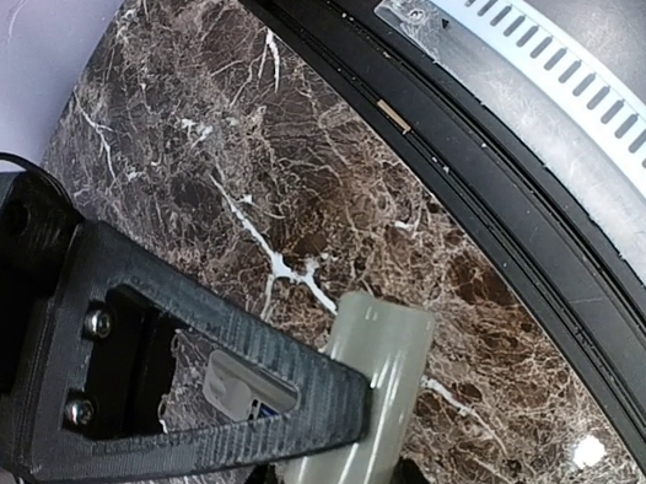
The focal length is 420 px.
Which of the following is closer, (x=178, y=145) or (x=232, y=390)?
(x=232, y=390)

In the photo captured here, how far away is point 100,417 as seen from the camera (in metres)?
0.08

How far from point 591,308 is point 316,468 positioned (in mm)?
182

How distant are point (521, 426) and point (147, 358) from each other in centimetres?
20.6

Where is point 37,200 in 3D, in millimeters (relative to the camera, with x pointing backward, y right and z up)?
(-79, -64, 10)

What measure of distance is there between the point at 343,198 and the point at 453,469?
7.38 inches

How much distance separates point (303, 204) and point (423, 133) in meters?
0.09

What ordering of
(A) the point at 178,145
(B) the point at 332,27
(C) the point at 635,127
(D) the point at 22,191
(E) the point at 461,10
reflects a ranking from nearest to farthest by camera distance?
(D) the point at 22,191
(C) the point at 635,127
(E) the point at 461,10
(B) the point at 332,27
(A) the point at 178,145

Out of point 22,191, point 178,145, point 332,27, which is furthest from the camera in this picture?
point 178,145

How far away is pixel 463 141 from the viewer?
0.755ft

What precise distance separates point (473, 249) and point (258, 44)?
0.23 meters

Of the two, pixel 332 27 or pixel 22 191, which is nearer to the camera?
pixel 22 191

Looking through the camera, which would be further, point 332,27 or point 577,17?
point 332,27

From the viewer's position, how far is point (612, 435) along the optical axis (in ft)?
0.59

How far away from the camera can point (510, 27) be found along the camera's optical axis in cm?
21.1

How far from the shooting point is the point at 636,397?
0.17 m

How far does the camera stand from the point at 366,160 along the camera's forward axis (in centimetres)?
26.2

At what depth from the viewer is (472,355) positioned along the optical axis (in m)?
0.23

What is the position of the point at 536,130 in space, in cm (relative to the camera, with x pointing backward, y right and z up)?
(-20.6, 11.6, 6.2)

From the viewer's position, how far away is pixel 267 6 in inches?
12.17

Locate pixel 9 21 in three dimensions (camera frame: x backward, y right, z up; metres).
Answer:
(-0.406, -0.423, 0.301)

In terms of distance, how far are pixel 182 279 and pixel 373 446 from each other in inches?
2.22

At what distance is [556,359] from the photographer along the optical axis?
0.20 metres
